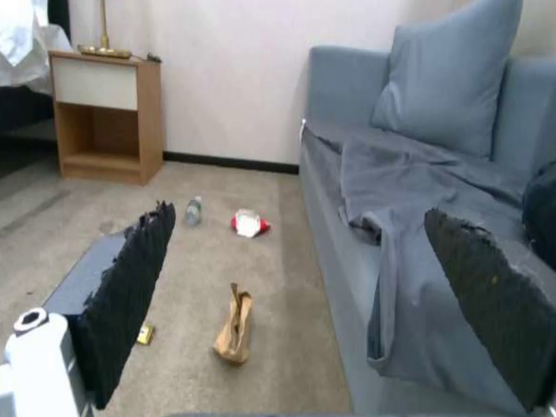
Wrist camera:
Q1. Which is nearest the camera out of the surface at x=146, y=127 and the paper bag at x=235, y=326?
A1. the paper bag at x=235, y=326

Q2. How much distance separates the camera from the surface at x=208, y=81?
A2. 1.80 meters

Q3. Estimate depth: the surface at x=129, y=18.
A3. 1.71 meters

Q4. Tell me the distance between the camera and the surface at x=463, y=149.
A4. 1.18 meters

